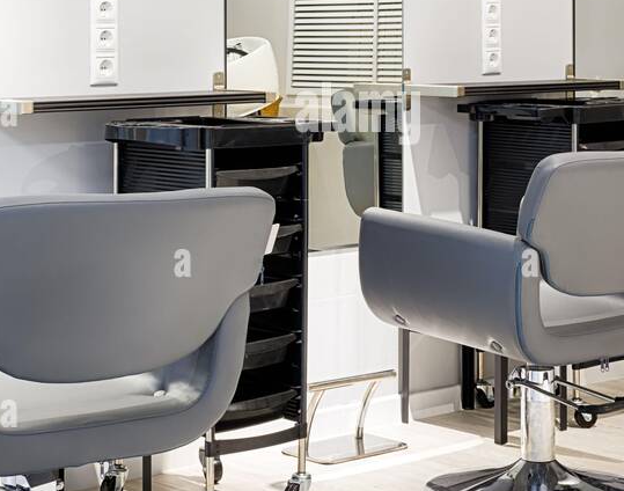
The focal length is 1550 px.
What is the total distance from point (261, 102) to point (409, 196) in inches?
28.2

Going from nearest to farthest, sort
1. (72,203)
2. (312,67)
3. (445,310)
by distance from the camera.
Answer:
(72,203) → (445,310) → (312,67)

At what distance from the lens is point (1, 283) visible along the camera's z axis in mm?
2595

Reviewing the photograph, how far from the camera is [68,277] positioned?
8.69 feet

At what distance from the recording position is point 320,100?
180 inches

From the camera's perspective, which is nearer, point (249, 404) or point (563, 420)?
point (249, 404)

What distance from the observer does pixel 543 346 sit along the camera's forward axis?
3.57 meters

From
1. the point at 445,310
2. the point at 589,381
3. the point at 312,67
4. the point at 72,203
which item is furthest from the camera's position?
the point at 589,381

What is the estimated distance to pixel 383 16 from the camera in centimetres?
467

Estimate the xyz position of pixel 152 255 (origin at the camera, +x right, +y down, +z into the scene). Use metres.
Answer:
(-0.28, 0.02, 2.73)

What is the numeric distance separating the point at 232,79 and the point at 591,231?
50.6 inches

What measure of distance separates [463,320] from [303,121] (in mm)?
1069

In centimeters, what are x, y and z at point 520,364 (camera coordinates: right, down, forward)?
(67, 38, 496)

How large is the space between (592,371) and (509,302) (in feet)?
6.29

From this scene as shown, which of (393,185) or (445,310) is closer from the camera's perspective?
(445,310)

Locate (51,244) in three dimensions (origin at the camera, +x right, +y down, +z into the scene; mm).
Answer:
(-435, -2, 2607)

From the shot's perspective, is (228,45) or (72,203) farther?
(228,45)

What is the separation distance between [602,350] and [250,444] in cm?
90

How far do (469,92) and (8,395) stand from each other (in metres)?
2.32

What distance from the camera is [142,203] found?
2.68 metres

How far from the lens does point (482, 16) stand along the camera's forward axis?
16.3 ft

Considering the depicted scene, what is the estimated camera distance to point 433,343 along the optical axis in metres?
5.00

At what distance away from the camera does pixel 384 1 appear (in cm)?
468
